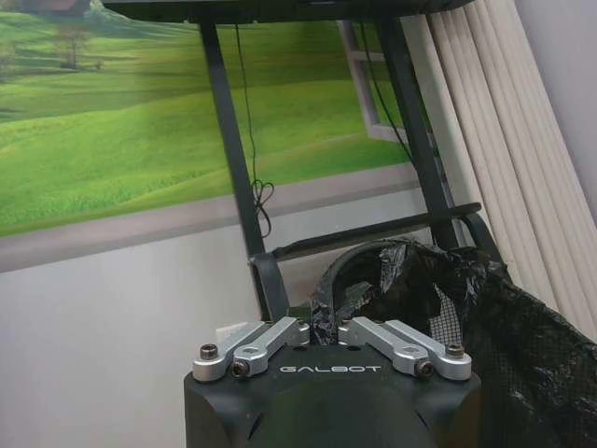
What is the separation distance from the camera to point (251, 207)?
872 mm

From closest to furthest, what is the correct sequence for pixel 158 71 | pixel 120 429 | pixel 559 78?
pixel 120 429 → pixel 158 71 → pixel 559 78

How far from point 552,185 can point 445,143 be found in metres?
0.331

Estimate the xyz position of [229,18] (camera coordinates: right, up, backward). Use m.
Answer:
(-0.167, 0.512, -0.877)

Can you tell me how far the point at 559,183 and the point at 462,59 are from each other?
1.510ft

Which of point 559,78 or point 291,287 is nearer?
point 291,287

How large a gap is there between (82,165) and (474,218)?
3.256 feet

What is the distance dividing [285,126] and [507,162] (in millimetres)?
645

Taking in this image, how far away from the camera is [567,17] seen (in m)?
1.047

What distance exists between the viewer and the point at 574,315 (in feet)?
3.295

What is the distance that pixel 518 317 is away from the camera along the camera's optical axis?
27.0 cm

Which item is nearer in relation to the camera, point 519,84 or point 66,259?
point 66,259

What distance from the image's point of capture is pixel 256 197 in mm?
1015

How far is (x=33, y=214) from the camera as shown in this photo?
35.43 inches

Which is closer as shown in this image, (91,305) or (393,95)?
(91,305)

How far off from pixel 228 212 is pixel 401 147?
57.3cm

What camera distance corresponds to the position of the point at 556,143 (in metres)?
1.085

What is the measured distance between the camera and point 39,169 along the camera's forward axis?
3.012 ft

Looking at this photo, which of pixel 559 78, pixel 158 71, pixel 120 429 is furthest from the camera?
pixel 559 78

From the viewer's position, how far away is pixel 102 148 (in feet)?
3.138

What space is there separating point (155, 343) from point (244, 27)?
926mm

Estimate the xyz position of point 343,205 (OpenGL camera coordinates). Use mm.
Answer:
(132, 74, -1075)

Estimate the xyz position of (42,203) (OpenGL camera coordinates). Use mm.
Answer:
(-635, 71, -907)
